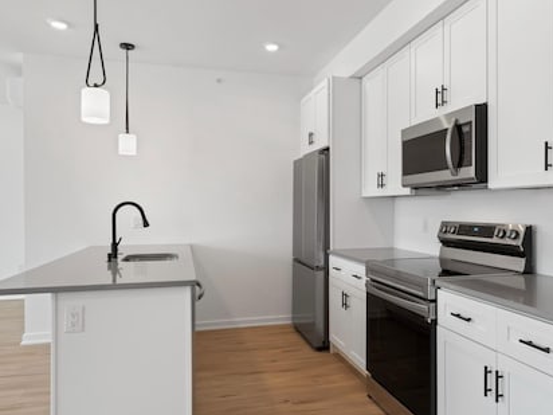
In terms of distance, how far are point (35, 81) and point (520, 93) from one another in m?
4.09

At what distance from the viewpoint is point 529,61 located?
197 cm

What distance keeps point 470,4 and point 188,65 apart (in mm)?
2910

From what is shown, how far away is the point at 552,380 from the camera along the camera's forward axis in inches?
58.6

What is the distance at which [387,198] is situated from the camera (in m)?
3.87

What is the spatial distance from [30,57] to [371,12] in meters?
3.12

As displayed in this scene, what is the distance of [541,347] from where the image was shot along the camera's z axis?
60.2 inches

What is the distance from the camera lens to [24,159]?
168 inches

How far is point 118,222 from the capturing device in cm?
446

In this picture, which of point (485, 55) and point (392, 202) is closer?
point (485, 55)

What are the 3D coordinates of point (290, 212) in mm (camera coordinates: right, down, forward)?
(158, 58, 4799)

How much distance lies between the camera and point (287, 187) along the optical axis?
4791mm

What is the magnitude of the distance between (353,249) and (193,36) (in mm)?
2222

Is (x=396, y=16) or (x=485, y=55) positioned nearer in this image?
(x=485, y=55)

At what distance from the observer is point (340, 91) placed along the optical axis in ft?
12.4

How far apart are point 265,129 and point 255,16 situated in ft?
4.92

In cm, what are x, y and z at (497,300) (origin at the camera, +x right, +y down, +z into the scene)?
(88, 37, 174)

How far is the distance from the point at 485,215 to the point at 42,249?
381 cm

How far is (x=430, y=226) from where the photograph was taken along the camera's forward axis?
130 inches

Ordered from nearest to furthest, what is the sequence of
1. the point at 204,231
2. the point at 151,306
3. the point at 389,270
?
the point at 151,306
the point at 389,270
the point at 204,231

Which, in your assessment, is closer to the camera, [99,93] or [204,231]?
[99,93]

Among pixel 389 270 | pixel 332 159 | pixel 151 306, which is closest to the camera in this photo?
pixel 151 306

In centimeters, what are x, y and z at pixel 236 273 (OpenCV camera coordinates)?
(-40, 68, 465)
